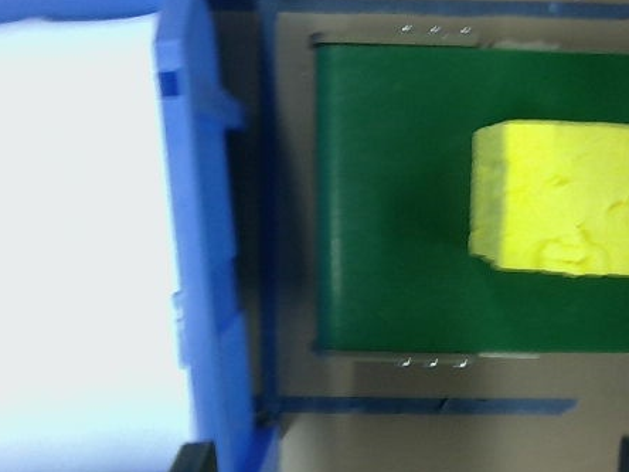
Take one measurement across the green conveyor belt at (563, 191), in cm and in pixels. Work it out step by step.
Actual size ≈ 17.2 cm
Opposite edges: (563, 53), (563, 350)
Apparent size = 350 − 53 = 297 px
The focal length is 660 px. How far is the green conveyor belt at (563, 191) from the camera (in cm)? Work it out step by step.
Depth = focal length × actual size / apparent size = 660 × 17.2 / 297 = 38.2 cm
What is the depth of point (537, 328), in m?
0.39
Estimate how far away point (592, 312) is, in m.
0.38
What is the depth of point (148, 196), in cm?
39.5
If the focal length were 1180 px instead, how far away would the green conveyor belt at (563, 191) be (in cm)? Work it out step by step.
Depth = focal length × actual size / apparent size = 1180 × 17.2 / 297 = 68.3 cm
